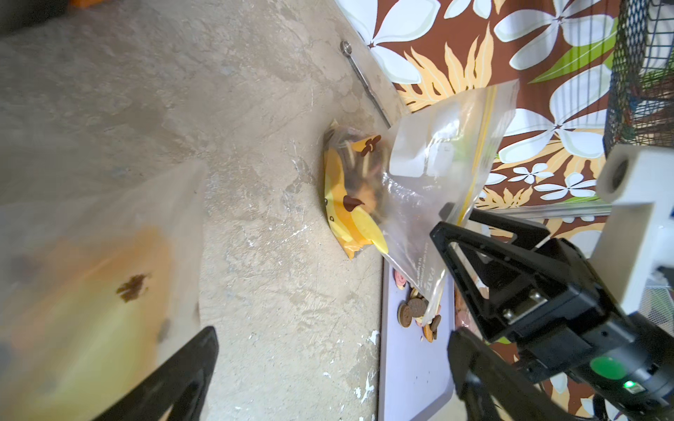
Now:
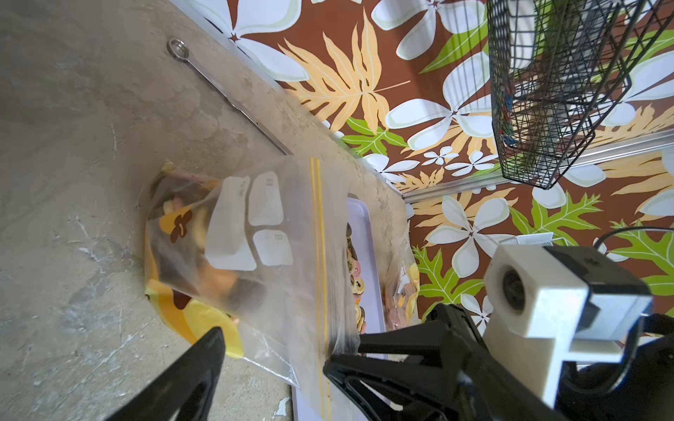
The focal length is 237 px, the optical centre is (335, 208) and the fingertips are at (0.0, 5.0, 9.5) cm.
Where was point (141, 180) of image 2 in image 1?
[320, 129]
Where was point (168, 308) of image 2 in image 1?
[340, 209]
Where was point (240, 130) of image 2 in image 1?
[371, 112]
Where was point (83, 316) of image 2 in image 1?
[289, 201]
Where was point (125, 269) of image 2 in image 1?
[308, 182]
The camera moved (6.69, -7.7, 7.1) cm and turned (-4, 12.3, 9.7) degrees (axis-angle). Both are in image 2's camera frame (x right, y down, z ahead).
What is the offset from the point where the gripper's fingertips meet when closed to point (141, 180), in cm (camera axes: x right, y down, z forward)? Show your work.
In image 1: (320, 129)
Lens distortion: small
Without the rotation = (320, 129) rotated by (4, -12.3, -9.7) degrees = (251, 115)
Disparity in x = 251 - 141 = 110 px
Pixels from centre = 251 - 335 = -84 px
Depth = (focal length * move right - pixels from centre * move ahead) / disparity = (237 * 6.69 - (-84) * 7.1) / 110 = (1585.53 - (-596.4)) / 110 = 2181.93 / 110 = 19.8 cm
Right of the camera ≈ -16.2 cm
Down from the camera ≈ -2.2 cm
From the fingertips = (right, down, depth) - fingertips = (-16.2, -2.2, 19.8) - (0.0, 5.0, 9.5) = (-16.2, -7.2, 10.3) cm
Would closing now pinch that exact spot? no
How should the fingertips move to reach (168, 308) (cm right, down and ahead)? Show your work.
In image 1: (340, 209)
Lens distortion: small
Without the rotation = (340, 209) rotated by (4, -12.3, -9.7) degrees = (287, 196)
Disparity in x = 287 - 168 = 119 px
Pixels from centre = 287 - 335 = -48 px
Depth = (focal length * move right - pixels from centre * move ahead) / disparity = (237 * 6.69 - (-48) * 7.1) / 119 = (1585.53 - (-340.8)) / 119 = 1926.33 / 119 = 16.2 cm
Right of the camera ≈ -11.5 cm
Down from the camera ≈ 6.4 cm
From the fingertips = (right, down, depth) - fingertips = (-11.5, 6.4, 16.2) - (0.0, 5.0, 9.5) = (-11.5, 1.4, 6.7) cm
Would closing now pinch that exact spot? no
